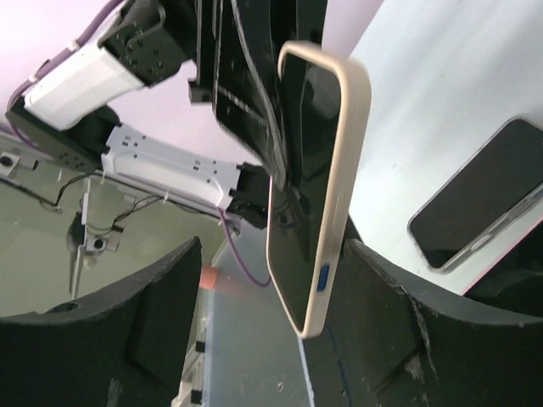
**Question:** How far does the camera sit from the spot at pixel (400, 55)?
A: 77.3 cm
B: 51.9 cm
**Answer:** B

**Question:** I want to know how far the spot at pixel (439, 26) is from the camera.
A: 77.8 cm
B: 45.8 cm
C: 27.0 cm
D: 132.0 cm
**Answer:** B

**Question:** The spot at pixel (495, 191) and the spot at pixel (456, 99): distance?
A: 14.4 cm
B: 28.0 cm
C: 7.4 cm
**Answer:** A

**Question:** The spot at pixel (456, 99): more than 28 cm from the lens or not?
A: No
B: Yes
**Answer:** B

